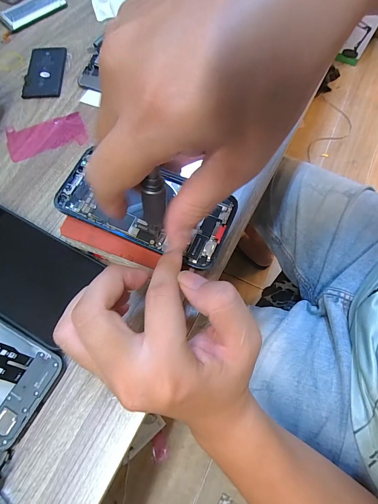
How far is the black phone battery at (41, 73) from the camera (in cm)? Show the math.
Opposite edges: (44, 47), (44, 98)
Real size ~ 6.3 cm
Apparent size = 98 - 47 = 51 px
Focal length ~ 290 px
Depth = focal length * real size / apparent size = 290 * 6.3 / 51 = 35.8 cm
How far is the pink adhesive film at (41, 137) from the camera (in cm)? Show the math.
Opposite edges: (7, 147), (85, 126)
Real size ~ 9.1 cm
Apparent size = sqrt((85 - 7)**2 + (147 - 126)**2) = 81 px
Depth = focal length * real size / apparent size = 290 * 9.1 / 81 = 32.6 cm
